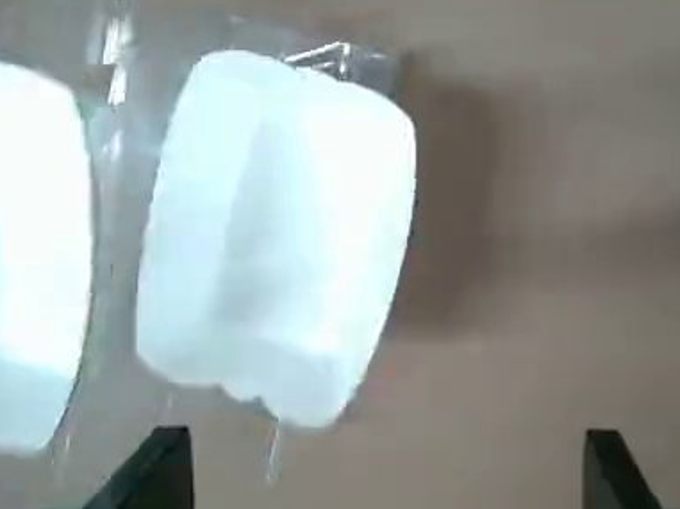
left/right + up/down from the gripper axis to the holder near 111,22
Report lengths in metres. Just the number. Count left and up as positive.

(0.19, 0.14)

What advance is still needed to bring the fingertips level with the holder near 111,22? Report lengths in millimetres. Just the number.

285

